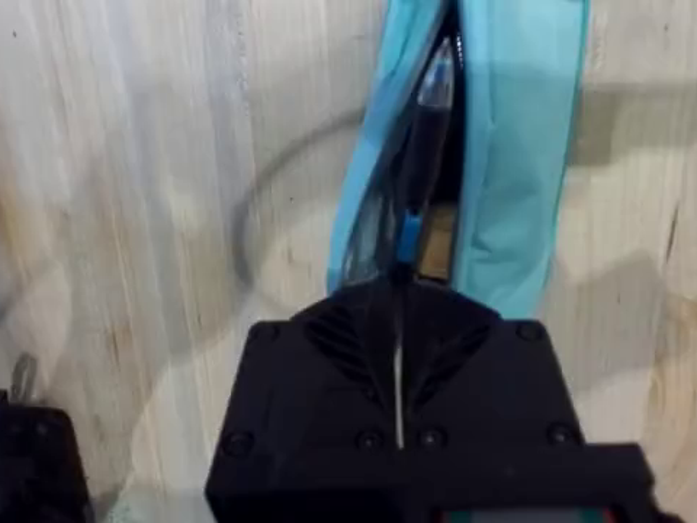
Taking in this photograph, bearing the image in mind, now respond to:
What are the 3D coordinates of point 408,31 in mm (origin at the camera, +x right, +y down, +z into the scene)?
(22, -84, 191)

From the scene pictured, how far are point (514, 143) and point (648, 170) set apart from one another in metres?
0.117

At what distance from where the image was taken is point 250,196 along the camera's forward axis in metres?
0.311

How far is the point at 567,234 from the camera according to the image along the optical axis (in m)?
0.278

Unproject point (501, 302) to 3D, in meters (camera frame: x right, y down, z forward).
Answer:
(0.066, 0.018, 0.224)

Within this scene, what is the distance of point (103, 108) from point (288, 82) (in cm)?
11.0

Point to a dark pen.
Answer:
[421, 138]

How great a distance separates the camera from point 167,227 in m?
0.328

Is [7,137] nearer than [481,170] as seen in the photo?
No

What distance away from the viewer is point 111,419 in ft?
1.270

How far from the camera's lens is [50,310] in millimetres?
367

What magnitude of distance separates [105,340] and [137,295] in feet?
0.144

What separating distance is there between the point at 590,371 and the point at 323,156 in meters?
0.197

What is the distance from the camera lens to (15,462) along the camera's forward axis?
1.296ft

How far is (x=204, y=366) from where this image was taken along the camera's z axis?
356 millimetres

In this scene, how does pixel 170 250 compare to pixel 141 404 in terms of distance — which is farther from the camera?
pixel 141 404

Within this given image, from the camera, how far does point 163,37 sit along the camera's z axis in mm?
291

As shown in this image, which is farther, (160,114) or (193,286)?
(193,286)
